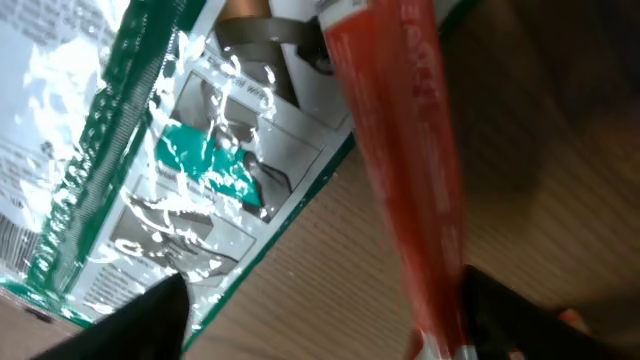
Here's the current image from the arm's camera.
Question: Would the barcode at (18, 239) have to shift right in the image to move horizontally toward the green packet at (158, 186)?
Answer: Yes.

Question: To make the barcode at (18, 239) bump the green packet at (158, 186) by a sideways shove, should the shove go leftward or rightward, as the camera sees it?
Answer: Rightward.

